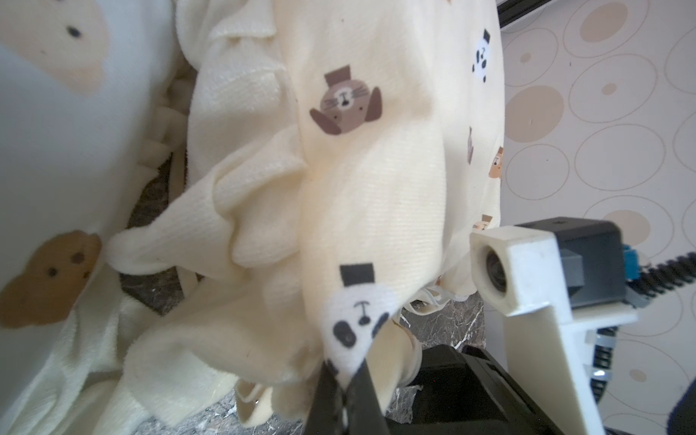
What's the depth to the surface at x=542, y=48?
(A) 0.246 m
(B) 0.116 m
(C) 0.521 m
(C) 0.521 m
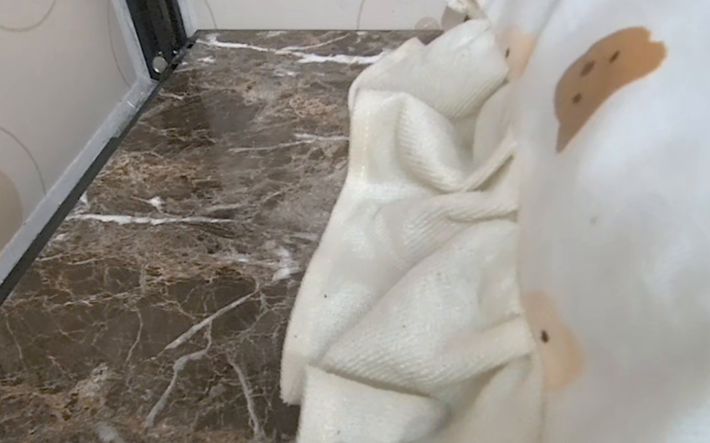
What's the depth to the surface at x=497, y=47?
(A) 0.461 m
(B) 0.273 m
(B) 0.273 m
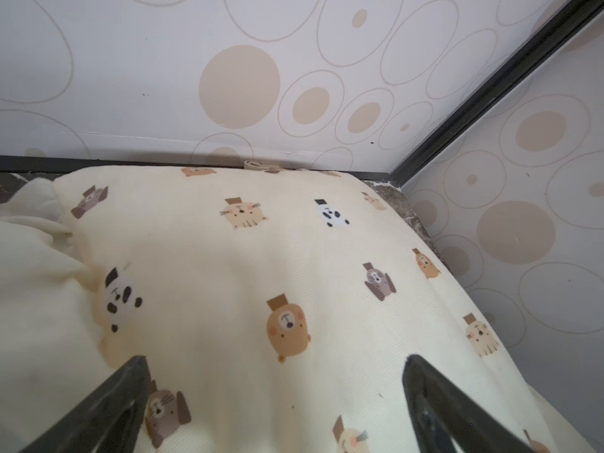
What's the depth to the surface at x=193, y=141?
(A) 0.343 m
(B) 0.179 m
(A) 0.343 m
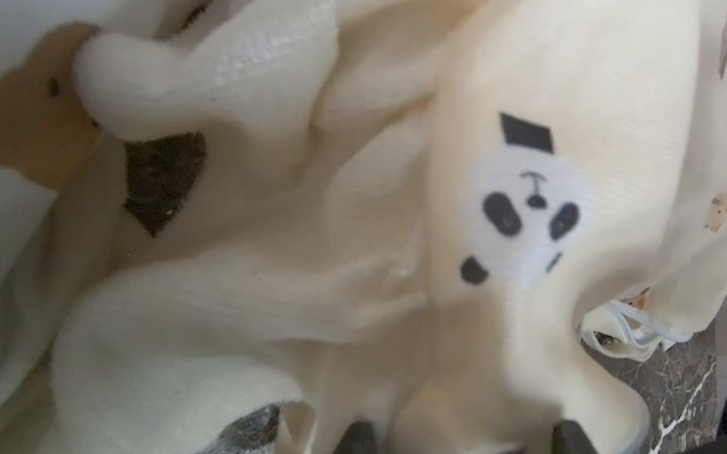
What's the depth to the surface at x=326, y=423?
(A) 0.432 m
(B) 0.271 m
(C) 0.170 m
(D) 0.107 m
(D) 0.107 m
